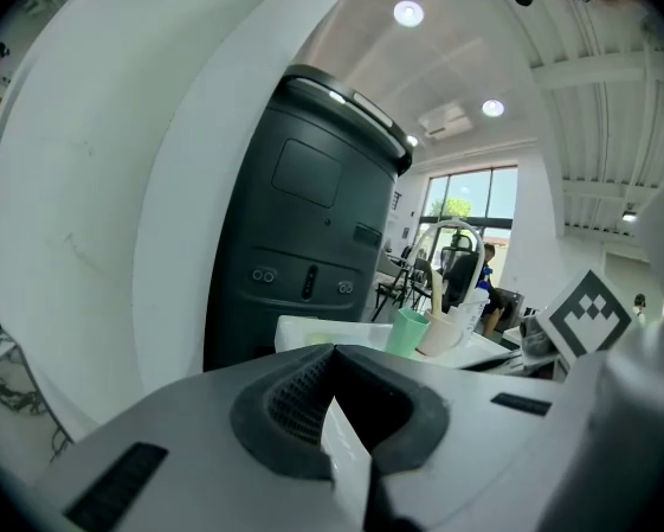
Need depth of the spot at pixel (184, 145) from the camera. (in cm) About 9.4 cm.
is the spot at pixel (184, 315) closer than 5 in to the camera No.
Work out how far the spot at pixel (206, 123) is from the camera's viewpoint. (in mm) About 110 mm.
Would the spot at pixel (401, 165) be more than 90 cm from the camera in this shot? No.
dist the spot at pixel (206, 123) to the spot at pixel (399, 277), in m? About 1.856 m.
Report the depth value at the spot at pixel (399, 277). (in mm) About 1766 mm.
